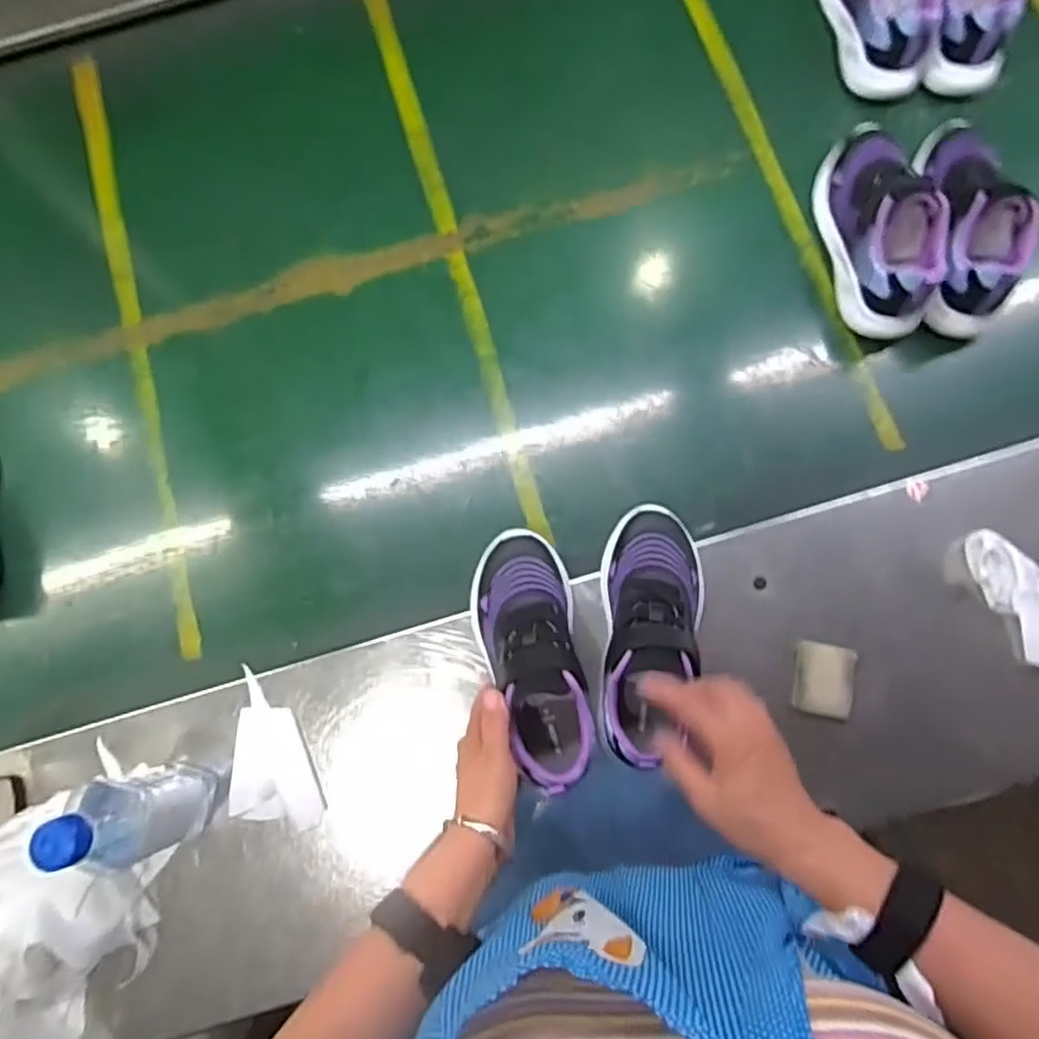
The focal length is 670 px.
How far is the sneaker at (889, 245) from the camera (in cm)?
64.4
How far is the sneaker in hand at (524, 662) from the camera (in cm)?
54.1
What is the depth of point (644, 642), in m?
0.50
